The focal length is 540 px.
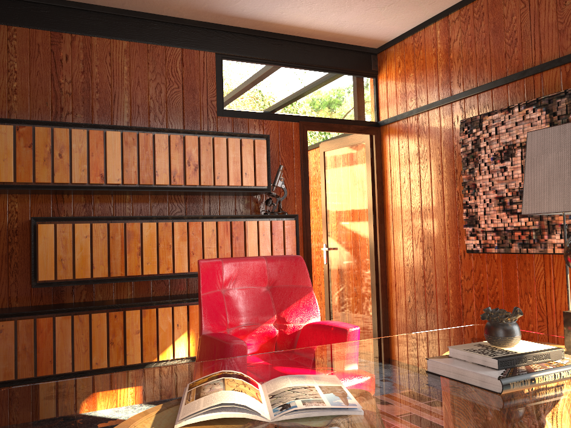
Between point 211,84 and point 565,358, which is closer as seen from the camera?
point 565,358

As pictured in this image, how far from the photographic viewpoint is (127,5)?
11.4ft

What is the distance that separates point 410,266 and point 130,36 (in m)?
2.57

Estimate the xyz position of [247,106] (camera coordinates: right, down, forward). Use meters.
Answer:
(-0.28, -0.79, 3.92)

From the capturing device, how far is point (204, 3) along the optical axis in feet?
11.4

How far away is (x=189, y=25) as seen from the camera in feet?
12.2

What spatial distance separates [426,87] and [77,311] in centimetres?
277

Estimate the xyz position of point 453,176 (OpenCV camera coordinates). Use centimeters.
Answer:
(114, -26, 364)

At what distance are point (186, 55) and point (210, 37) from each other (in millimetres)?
225

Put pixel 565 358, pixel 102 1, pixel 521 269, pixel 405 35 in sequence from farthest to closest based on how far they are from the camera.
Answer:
pixel 405 35, pixel 102 1, pixel 521 269, pixel 565 358

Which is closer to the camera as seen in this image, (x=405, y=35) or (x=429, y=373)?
(x=429, y=373)

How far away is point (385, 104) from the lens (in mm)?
4329

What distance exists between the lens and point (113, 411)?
131cm

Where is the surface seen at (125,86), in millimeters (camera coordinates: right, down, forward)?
(-1048, -838, 3521)

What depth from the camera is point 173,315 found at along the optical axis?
10.8ft

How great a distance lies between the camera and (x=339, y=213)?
187 inches

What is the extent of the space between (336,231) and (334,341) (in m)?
2.50

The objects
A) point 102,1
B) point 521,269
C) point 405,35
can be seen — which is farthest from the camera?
point 405,35

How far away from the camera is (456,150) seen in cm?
361

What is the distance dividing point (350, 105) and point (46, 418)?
3.50 metres

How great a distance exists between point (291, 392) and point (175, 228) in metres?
2.11

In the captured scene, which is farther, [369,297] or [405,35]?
[369,297]

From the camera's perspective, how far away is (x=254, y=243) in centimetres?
351
